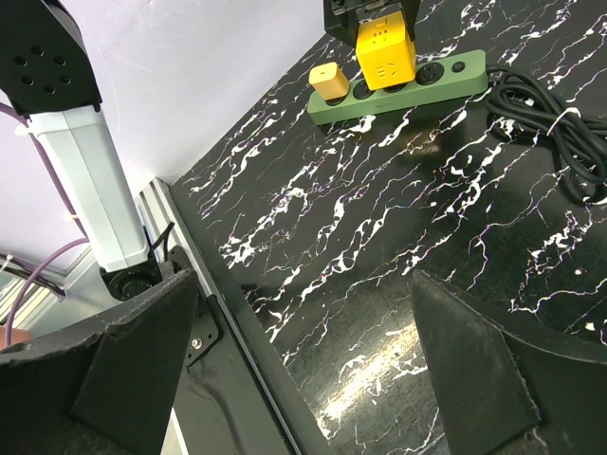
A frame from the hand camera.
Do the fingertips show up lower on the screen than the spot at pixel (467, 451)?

no

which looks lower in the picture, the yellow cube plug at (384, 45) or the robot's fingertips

the robot's fingertips

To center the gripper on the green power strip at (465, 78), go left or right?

right

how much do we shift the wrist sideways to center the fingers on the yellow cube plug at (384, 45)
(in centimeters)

right: 9.2cm

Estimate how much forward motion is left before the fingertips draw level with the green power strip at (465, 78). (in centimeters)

34.8cm

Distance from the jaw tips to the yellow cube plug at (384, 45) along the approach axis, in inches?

14.1in

